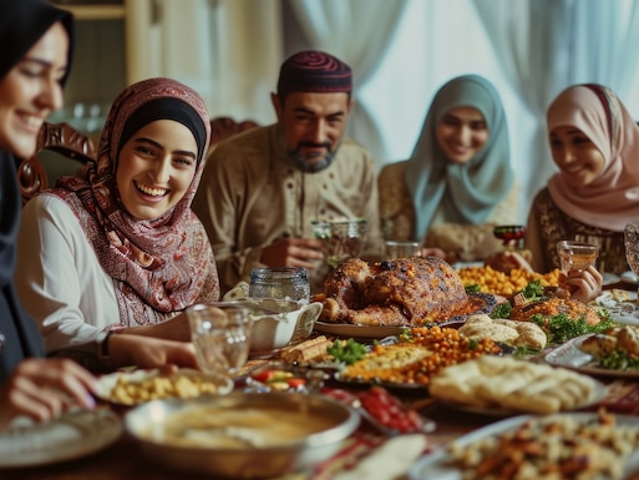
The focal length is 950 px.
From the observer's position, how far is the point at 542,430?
1.50 meters

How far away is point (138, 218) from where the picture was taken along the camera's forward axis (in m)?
2.74

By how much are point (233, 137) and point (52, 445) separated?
3.49 m

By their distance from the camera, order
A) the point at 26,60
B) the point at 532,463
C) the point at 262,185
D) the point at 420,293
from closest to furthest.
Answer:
the point at 532,463 < the point at 26,60 < the point at 420,293 < the point at 262,185

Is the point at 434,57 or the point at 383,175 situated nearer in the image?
the point at 383,175

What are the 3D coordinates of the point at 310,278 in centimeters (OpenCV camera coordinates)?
(-4, 17, 432)

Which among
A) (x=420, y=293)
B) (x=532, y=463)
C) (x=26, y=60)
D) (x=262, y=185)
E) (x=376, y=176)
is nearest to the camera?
(x=532, y=463)

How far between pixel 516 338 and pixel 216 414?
0.98 meters

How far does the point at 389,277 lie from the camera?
8.66ft

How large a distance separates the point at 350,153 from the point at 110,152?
243cm

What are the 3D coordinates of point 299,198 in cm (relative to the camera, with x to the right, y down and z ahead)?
(-10, -21, 482)

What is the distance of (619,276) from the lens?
387 cm

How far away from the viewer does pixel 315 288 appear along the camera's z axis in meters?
4.02

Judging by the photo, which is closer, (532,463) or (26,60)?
(532,463)

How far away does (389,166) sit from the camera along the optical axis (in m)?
5.35

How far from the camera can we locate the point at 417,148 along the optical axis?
530 centimetres

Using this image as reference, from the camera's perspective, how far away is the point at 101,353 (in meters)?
2.19

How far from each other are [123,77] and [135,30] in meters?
0.34

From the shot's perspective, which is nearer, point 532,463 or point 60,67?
point 532,463

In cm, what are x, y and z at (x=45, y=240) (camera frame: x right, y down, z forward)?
(-71, 0, 248)

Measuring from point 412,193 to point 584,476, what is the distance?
3895 mm

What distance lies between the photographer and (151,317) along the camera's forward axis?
9.07 feet

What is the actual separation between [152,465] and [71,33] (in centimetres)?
88
